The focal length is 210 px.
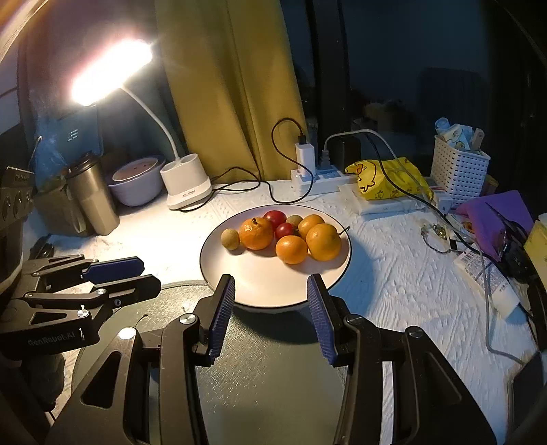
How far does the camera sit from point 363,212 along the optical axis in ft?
0.99

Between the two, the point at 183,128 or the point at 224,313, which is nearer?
the point at 224,313

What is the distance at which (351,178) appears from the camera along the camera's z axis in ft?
1.21

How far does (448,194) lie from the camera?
0.909ft

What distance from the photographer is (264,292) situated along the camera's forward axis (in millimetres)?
220

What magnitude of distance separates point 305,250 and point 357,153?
23.3 cm

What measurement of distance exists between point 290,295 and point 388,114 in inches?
18.35

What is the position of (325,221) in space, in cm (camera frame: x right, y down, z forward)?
(7.3, -0.2, 27.6)

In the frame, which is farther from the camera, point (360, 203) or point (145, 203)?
point (145, 203)

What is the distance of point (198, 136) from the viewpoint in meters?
0.40

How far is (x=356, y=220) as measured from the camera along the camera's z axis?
30.7cm

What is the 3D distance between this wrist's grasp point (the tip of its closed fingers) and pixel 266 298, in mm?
91

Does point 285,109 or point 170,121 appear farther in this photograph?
point 170,121

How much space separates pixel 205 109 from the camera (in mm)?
352

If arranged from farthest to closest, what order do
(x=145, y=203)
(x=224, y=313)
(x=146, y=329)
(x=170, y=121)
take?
(x=145, y=203) → (x=170, y=121) → (x=146, y=329) → (x=224, y=313)

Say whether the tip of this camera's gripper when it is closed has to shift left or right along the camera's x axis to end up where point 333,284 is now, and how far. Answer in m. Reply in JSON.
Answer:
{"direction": "right", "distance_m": 0.057}

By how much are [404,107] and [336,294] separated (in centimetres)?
47.1

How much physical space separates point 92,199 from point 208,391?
0.39m

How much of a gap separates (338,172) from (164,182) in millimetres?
370

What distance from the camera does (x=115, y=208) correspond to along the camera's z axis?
14.29 inches

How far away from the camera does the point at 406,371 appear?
4.9 cm

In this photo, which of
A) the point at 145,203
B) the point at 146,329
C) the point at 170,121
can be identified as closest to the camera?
the point at 146,329

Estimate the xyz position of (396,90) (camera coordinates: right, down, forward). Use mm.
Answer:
(294, -311, 356)

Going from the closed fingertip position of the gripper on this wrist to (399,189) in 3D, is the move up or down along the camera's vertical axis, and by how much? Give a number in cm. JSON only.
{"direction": "up", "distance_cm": 8.8}

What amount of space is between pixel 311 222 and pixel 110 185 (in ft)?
1.34

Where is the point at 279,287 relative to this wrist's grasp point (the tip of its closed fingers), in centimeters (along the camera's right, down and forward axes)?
(0.8, 3.3, 9.3)

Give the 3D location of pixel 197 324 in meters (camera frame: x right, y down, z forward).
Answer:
(-0.030, 0.041, 0.075)
